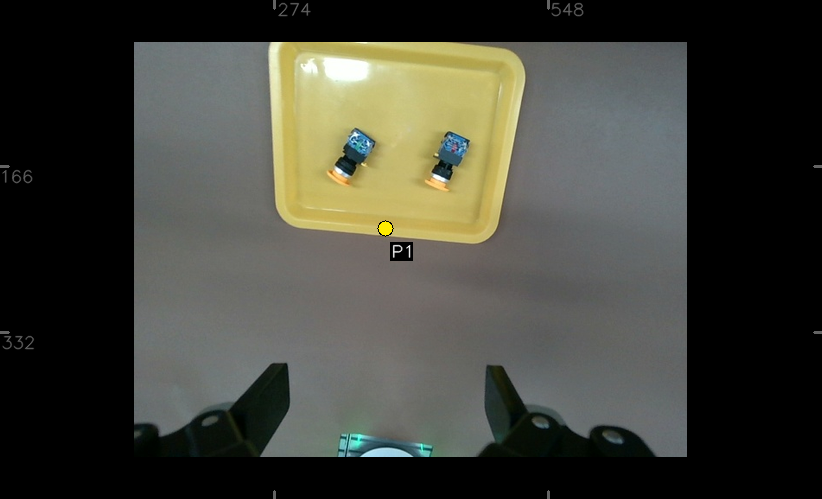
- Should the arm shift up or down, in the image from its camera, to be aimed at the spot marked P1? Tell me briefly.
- Up, as the camera sees it.
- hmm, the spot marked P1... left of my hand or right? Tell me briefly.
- Should be left.
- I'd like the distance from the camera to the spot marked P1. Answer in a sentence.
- I'd say 0.508 m.
